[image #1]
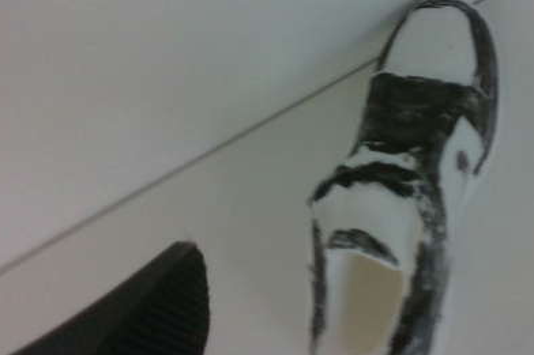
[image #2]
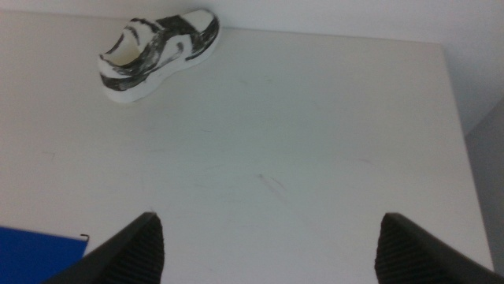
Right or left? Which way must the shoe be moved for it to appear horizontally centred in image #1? Left
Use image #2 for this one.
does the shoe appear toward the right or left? Left
